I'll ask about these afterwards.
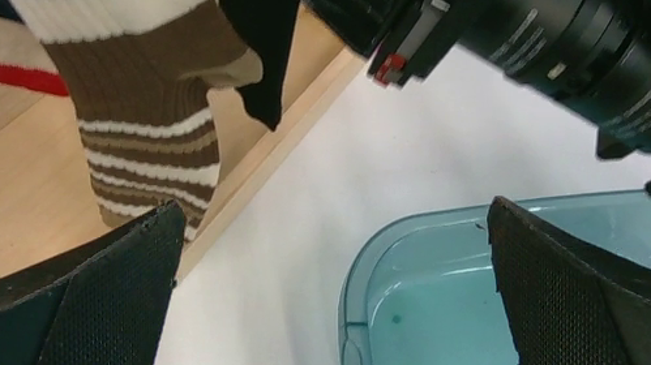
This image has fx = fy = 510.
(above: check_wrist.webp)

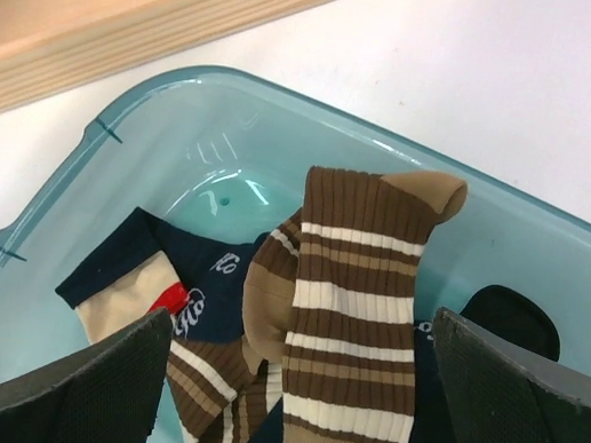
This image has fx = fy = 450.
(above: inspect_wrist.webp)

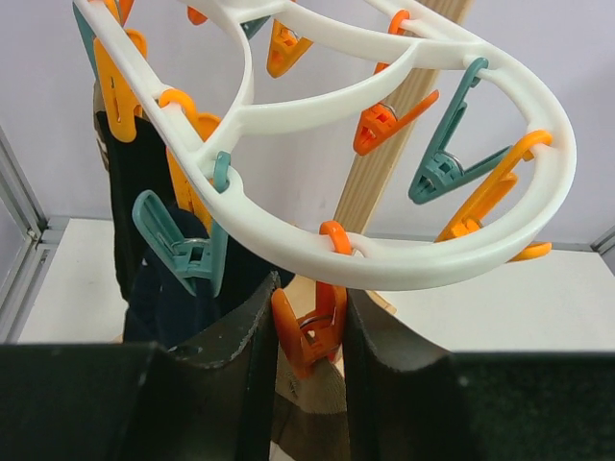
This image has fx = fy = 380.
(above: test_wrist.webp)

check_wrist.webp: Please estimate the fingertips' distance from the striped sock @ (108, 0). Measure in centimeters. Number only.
11.0

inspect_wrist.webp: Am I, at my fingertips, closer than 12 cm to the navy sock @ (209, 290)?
nope

